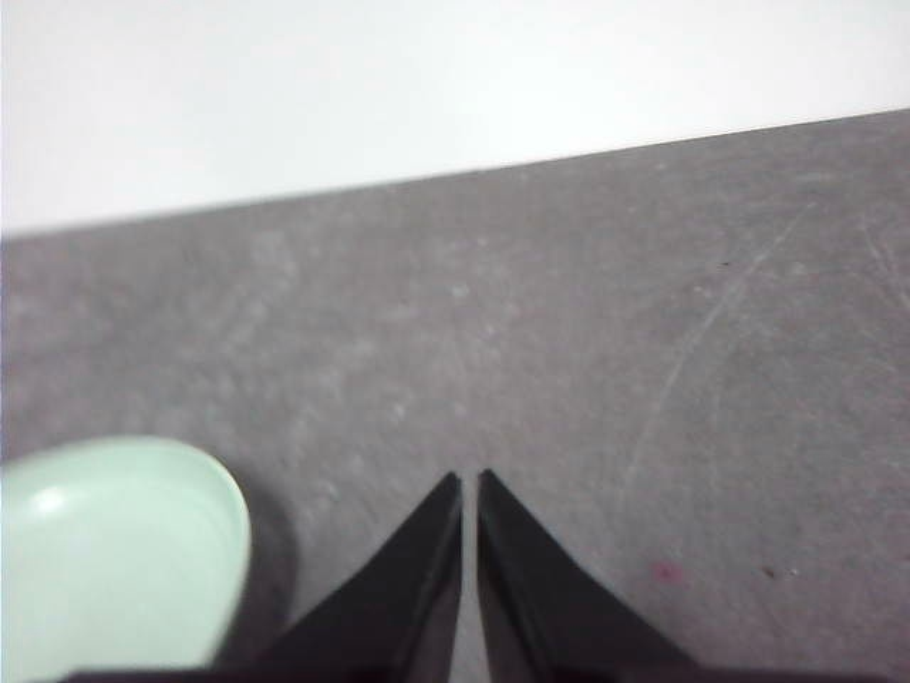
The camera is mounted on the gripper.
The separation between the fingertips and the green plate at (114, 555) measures 25 cm.
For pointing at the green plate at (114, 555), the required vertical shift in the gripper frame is down.
